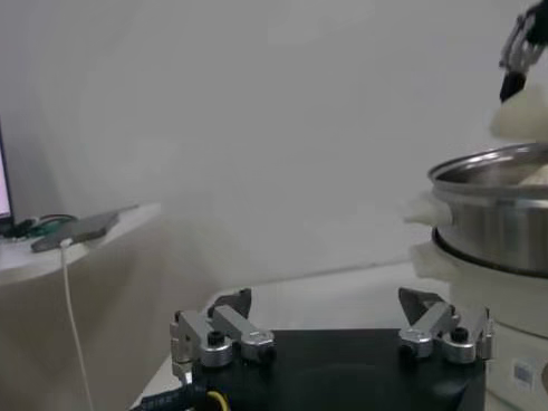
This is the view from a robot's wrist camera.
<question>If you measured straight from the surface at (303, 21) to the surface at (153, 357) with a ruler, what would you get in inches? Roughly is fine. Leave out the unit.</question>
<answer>31</answer>
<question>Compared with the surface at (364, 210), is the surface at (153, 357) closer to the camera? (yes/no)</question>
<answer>No.</answer>
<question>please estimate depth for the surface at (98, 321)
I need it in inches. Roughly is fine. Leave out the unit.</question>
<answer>34</answer>
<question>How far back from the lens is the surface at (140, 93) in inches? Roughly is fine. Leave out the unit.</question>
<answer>30</answer>
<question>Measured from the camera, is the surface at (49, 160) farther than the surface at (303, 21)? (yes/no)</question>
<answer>Yes.</answer>
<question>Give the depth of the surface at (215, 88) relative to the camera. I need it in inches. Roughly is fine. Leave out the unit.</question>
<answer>28</answer>
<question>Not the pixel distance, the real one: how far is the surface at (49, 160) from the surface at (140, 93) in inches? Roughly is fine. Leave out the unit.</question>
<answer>10</answer>
